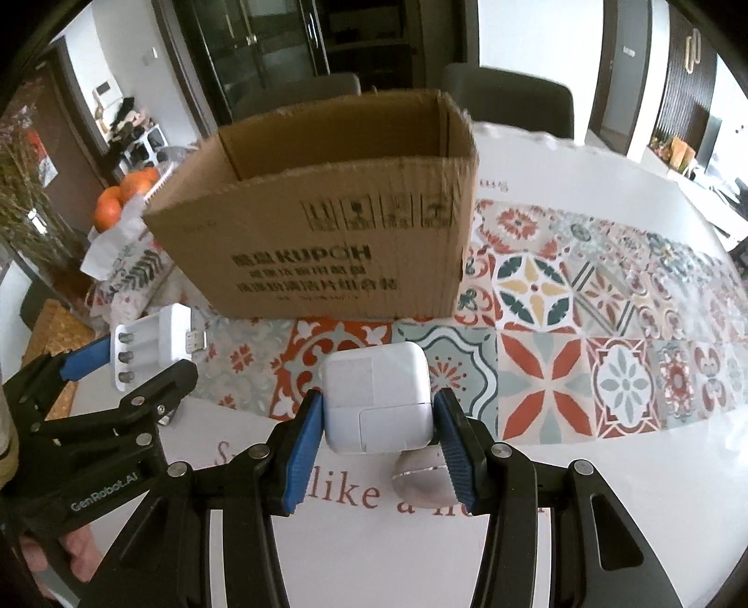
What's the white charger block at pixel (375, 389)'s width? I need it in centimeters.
4.1 centimeters
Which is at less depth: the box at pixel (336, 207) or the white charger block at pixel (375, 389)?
The white charger block
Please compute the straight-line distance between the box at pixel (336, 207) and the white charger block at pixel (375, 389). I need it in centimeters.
9.9 centimeters
